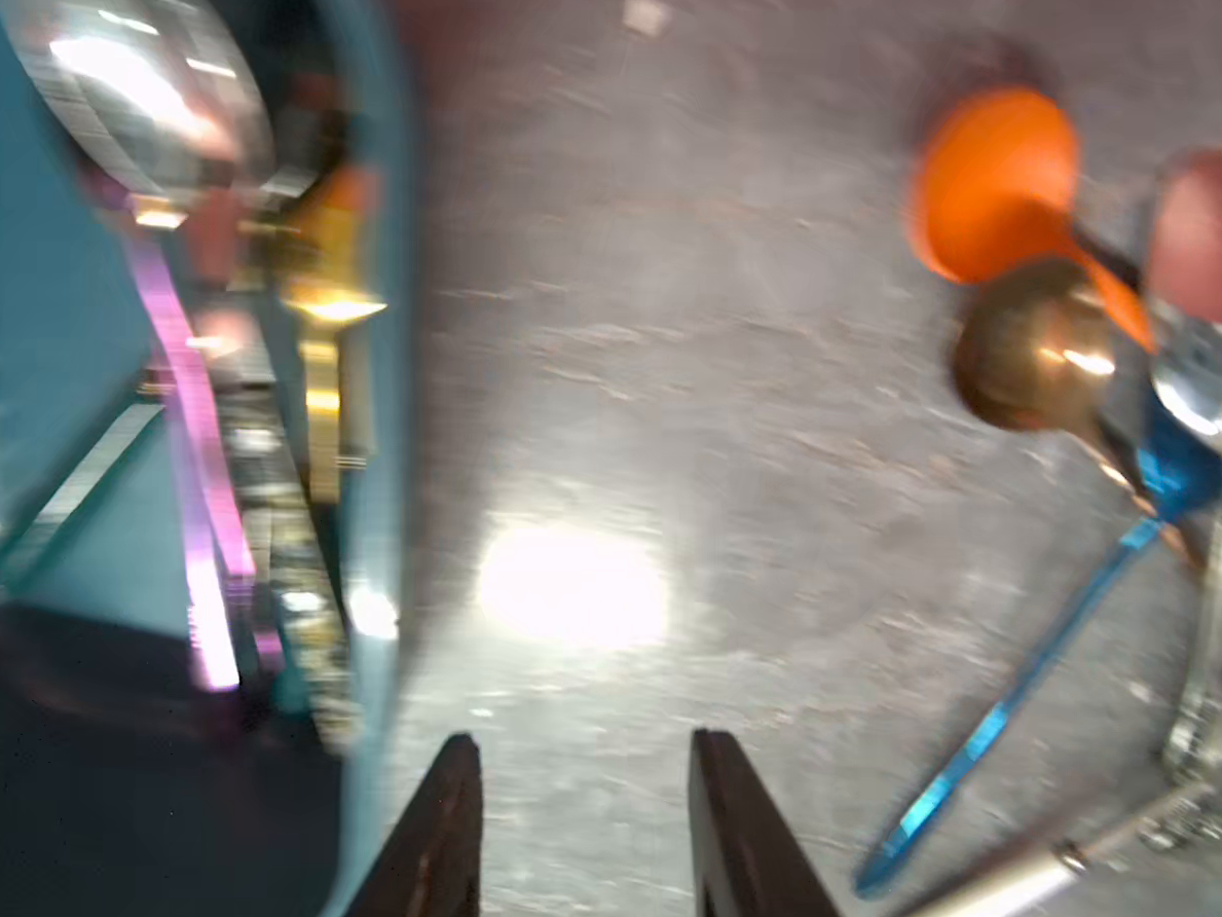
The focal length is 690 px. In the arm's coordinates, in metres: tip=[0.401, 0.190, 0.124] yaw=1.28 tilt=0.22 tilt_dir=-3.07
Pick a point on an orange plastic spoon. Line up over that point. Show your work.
Orange plastic spoon: pixel (994, 191)
Spot straight below the gripper: (620, 469)
Offset right in the image ≈ 0.090 m
Offset up in the image ≈ 0.073 m
Image right, in the arm's axes = (cos(yaw), sin(yaw)) = (cos(1.28), sin(1.28)) = (0.287, 0.958)
Image up, in the arm's axes = (-sin(yaw), cos(yaw)) = (-0.958, 0.287)
Move = offset right · image right + offset up · image up = 0.090 · (0.287, 0.958) + 0.073 · (-0.958, 0.287) = (-0.044, 0.107) m
Target = tip + move = (0.401, 0.190) + (-0.044, 0.107) = (0.357, 0.297) m
Length of the move = √((-0.044)² + 0.107²) = 0.116 m
Lined up before the move (within 0.02 m)? 0.116 ≥ 0.02, so no
